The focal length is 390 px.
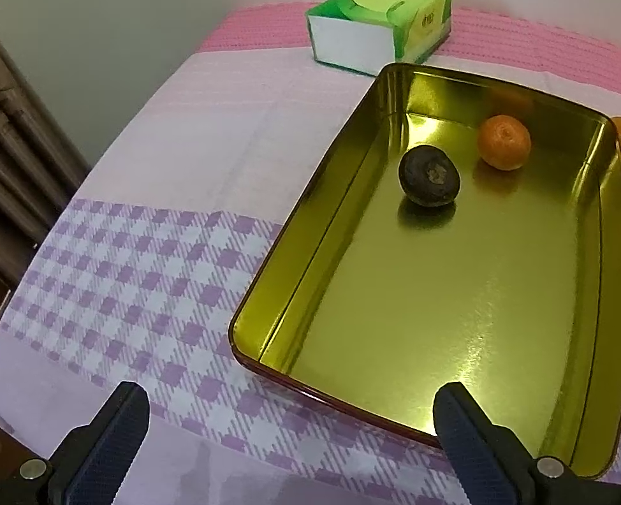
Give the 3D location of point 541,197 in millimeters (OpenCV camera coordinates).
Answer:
(158, -39, 235)

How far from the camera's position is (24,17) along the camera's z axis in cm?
58.0

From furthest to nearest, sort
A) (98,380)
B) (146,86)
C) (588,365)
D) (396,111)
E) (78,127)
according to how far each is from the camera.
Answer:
1. (78,127)
2. (146,86)
3. (396,111)
4. (98,380)
5. (588,365)

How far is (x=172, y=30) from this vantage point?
1.919 feet

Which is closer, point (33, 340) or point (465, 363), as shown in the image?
point (465, 363)

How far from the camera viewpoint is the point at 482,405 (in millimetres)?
172

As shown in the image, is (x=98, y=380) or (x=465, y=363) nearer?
(x=465, y=363)

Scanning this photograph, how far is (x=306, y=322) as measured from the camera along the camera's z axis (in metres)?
0.21

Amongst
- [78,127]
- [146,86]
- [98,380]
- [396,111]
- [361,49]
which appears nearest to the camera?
[98,380]

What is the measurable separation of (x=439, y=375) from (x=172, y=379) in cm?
14.7

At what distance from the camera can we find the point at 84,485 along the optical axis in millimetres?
61

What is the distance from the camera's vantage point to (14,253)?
847mm

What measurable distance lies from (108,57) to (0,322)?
635mm

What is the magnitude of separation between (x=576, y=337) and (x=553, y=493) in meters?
0.16

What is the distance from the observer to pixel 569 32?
367 mm

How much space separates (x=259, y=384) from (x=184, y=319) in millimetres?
65

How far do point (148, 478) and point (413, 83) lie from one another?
0.32 metres

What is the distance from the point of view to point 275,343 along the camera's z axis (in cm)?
20.6

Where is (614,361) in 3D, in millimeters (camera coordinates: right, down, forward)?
(145, 48, 140)

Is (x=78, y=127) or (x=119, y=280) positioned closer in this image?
(x=119, y=280)

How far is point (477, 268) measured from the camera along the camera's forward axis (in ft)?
0.71

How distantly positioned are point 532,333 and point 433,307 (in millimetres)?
59

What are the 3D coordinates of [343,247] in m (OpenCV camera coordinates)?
(0.020, -0.003, 0.238)
